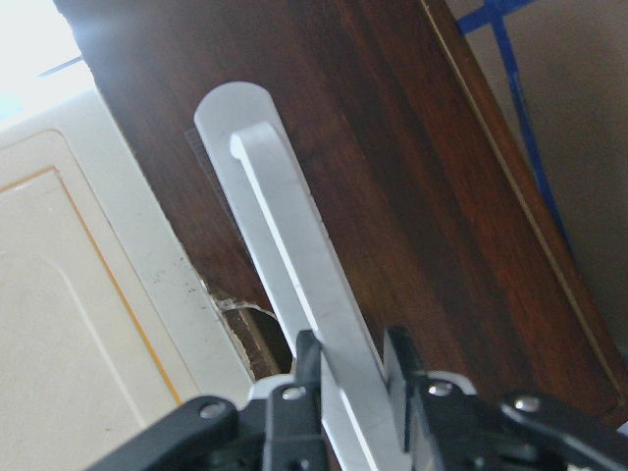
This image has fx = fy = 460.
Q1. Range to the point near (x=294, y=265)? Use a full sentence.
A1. From where the picture was taken, the point near (x=294, y=265) is about 14.0 cm away.

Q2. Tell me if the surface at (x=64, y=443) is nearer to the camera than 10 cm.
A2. No.

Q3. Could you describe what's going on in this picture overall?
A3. A black gripper reaches in from the bottom, with its jaws on either side of a long, pale grey piece with a rounded end and a raised ridge. Behind it is a dark brown wood-grain surface, with a cream panel edged by an orange-gold line on the left. Strips of blue tape are visible on a brownish surface at the upper right.

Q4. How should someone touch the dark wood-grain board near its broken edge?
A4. Carefully, avoiding the jagged, splintered part

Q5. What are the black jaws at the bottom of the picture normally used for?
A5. Gripping and holding objects

